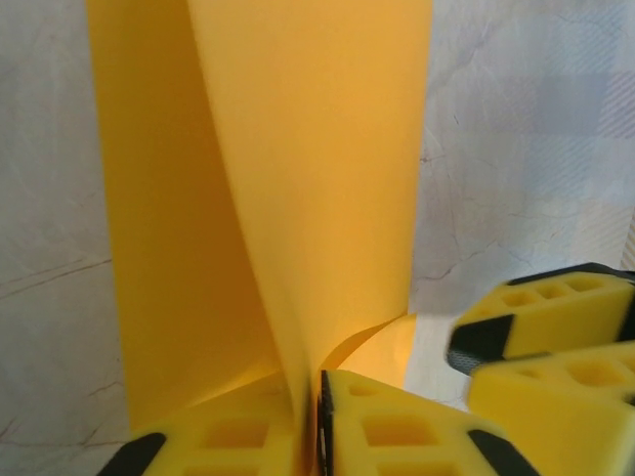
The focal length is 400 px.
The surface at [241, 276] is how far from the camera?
9.2 centimeters.
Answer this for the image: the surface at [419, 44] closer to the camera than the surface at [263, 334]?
No.
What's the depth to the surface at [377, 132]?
11.6 centimeters.
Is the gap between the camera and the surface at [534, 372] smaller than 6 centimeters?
No.
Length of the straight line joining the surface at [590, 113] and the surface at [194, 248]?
29.0 centimeters.
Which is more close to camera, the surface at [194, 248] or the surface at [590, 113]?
The surface at [194, 248].
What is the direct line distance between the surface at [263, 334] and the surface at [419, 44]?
9.6 centimeters.
